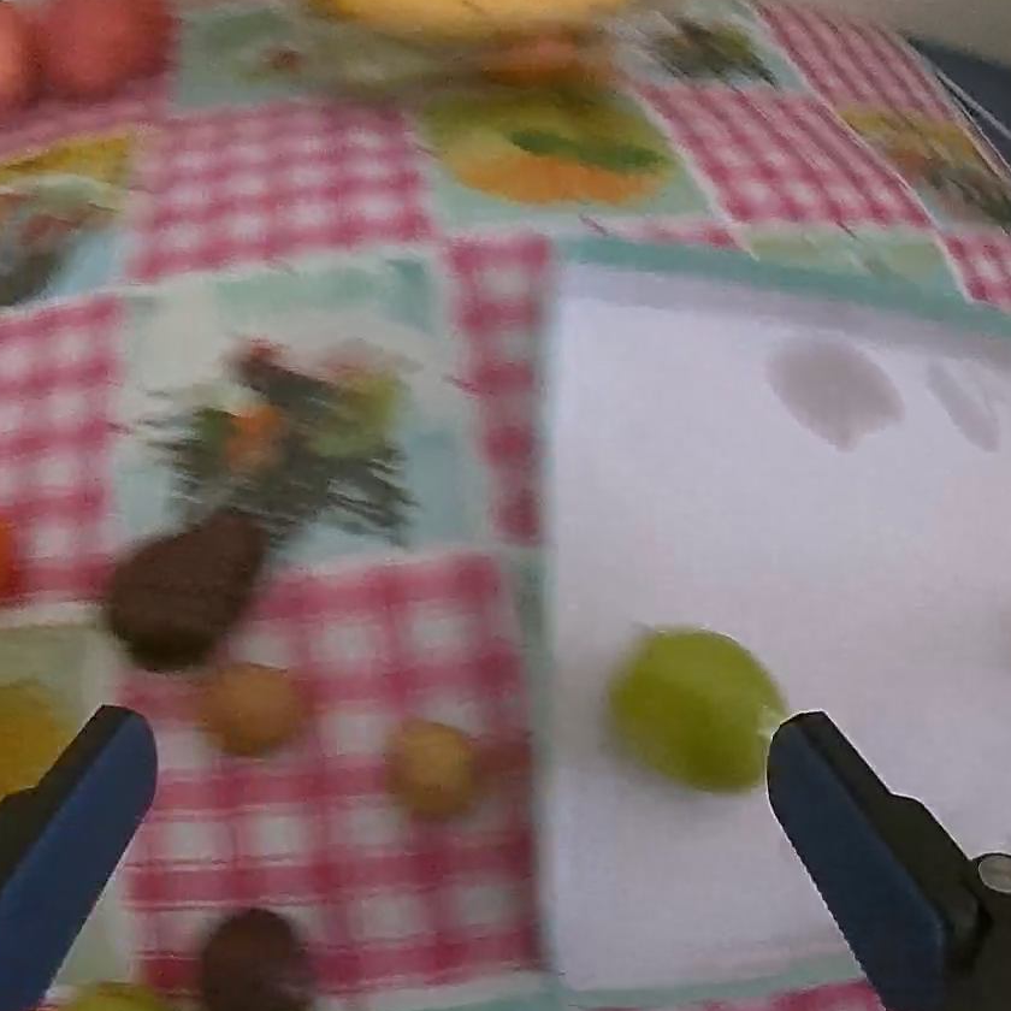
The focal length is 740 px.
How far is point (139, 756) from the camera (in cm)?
10.0
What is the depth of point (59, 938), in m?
0.071
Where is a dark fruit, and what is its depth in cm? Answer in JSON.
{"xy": [258, 998], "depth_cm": 14.1}
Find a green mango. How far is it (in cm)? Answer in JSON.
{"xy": [695, 709], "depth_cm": 16.7}
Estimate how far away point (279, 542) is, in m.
0.222
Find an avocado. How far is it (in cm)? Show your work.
Position in the image: (191, 601)
Edges: (159, 536), (228, 640)
Apparent size = sqrt((228 - 159)^2 + (640 - 536)^2) = 125 px
Actual size: about 3.4 cm
Depth = focal length * actual size / apparent size = 740 * 3.4 / 125 = 20.1 cm
